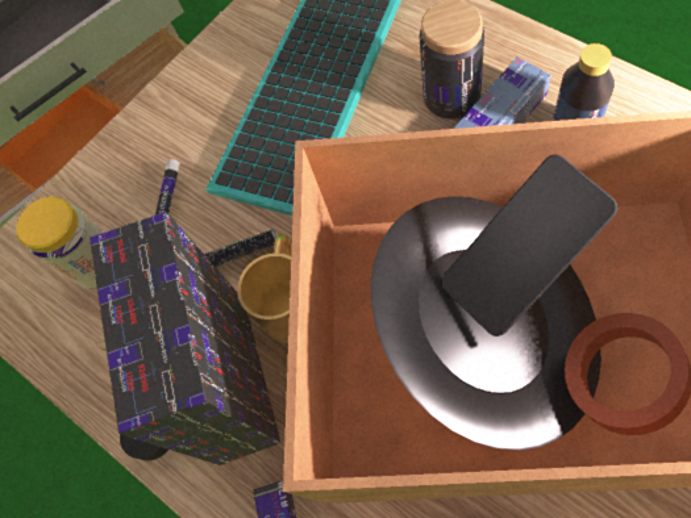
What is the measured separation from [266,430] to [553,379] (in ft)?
0.886

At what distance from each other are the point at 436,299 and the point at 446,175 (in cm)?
13.1

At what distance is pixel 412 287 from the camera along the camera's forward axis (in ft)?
1.913

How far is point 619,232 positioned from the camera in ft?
2.264

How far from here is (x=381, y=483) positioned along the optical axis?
1.546ft

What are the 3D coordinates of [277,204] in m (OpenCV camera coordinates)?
(-0.078, -0.063, 0.756)

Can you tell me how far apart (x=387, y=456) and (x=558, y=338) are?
202 millimetres

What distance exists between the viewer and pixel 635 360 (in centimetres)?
63.5

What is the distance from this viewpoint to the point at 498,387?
57.3 cm

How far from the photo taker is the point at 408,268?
58.7 centimetres

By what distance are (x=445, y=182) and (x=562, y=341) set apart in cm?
19.4

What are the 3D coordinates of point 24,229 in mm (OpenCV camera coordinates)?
(-316, -30, 668)

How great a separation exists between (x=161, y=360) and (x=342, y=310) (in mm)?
257

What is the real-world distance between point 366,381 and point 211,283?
0.190 meters

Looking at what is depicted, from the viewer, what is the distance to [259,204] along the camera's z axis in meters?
0.763

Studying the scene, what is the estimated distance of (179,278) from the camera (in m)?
0.508

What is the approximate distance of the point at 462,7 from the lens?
0.680 metres

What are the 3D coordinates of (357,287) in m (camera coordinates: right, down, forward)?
(0.013, 0.031, 0.712)
